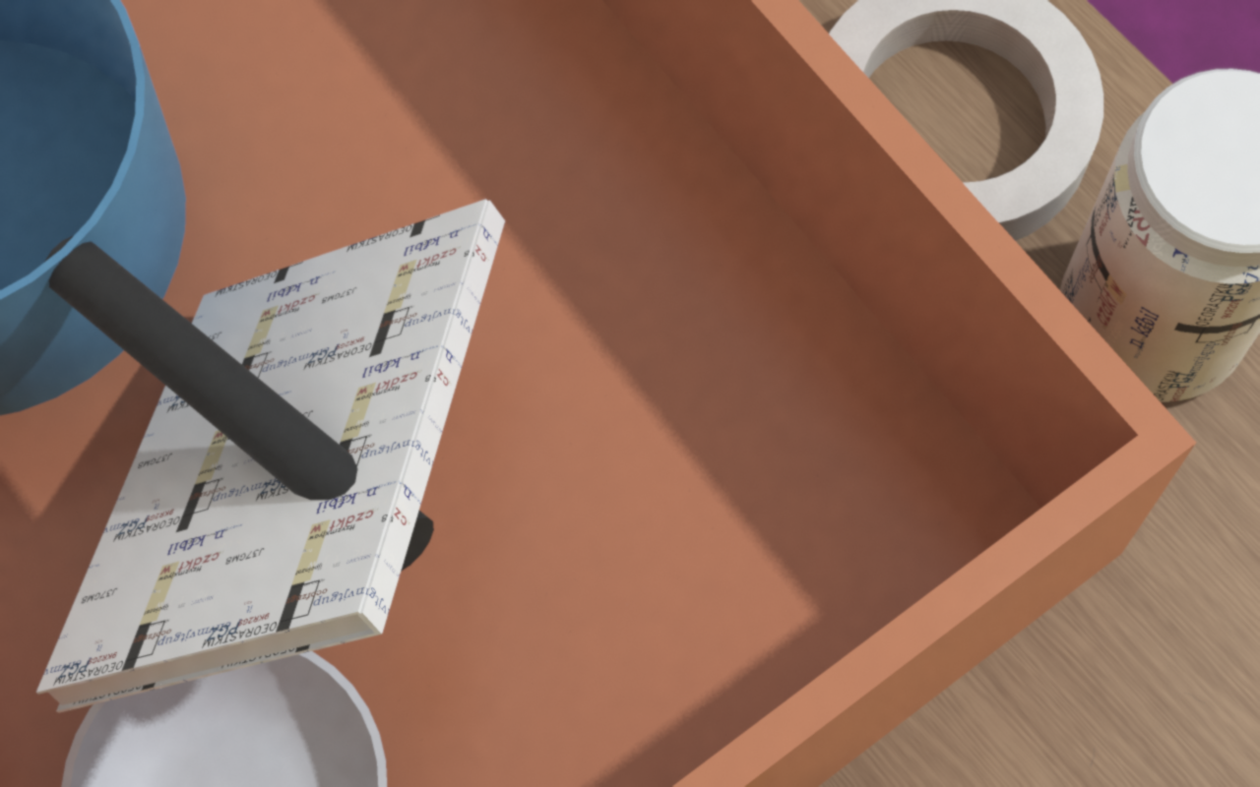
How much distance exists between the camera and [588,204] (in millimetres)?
898

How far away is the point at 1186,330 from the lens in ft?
2.630

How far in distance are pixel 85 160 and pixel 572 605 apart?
26.3 centimetres

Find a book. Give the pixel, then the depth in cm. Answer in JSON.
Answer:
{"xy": [235, 531], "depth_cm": 74.4}

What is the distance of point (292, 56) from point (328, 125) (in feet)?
0.114

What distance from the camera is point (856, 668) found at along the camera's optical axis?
71.1 centimetres

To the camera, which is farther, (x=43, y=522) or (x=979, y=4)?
(x=979, y=4)

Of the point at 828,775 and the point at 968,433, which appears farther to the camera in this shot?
the point at 968,433

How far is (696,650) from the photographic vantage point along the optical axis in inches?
32.79

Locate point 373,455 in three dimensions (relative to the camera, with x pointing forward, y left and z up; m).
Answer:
(0.734, 0.082, -0.020)

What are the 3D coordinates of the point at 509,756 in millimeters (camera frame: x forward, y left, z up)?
(819, 43, -129)

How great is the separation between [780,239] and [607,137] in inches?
3.17

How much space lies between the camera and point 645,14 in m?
0.898

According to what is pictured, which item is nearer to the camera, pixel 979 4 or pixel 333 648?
pixel 333 648

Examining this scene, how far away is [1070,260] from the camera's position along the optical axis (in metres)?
0.893

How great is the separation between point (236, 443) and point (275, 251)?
6.15 inches

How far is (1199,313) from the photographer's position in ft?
2.584

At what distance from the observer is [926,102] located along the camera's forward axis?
3.011 ft
